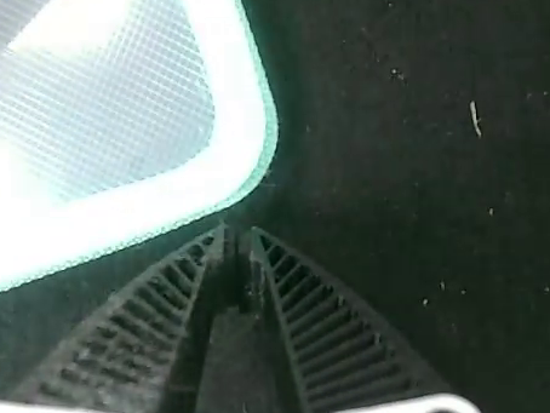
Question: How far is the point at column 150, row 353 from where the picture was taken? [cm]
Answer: 9.6

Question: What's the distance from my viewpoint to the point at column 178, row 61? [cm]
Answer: 14.3

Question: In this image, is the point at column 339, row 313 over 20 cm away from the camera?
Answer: No

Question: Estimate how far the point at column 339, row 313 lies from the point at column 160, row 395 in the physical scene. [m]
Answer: 0.037

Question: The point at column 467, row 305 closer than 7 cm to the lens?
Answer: No

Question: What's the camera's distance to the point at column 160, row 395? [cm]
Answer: 8.7

